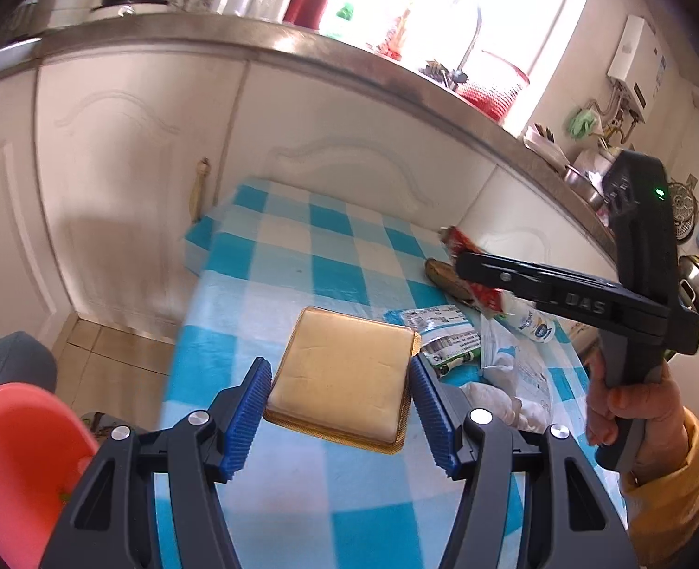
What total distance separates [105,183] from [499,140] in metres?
0.63

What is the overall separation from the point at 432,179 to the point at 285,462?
1.368ft

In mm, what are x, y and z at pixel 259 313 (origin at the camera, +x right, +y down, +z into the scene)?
(-67, 21, 205)

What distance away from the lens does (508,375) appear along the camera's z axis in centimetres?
23.3

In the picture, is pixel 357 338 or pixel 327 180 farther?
pixel 327 180

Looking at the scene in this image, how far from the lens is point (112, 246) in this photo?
0.41 meters

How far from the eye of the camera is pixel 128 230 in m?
0.39

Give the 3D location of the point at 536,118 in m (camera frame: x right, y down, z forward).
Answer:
(0.728, -0.640, 0.782)

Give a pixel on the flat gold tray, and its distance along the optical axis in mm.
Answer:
[344,376], 115 mm

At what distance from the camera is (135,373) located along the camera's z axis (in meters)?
0.58

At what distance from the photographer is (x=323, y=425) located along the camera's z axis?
10.1cm

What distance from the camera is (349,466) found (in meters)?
0.15

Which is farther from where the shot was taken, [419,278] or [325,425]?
[419,278]

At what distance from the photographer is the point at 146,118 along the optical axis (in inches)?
10.85

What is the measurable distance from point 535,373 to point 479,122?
0.34 m

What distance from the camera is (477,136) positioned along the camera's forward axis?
1.129 feet

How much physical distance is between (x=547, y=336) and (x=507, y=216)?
0.812 feet

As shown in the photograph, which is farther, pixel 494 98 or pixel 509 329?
pixel 494 98

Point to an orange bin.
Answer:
(24,455)
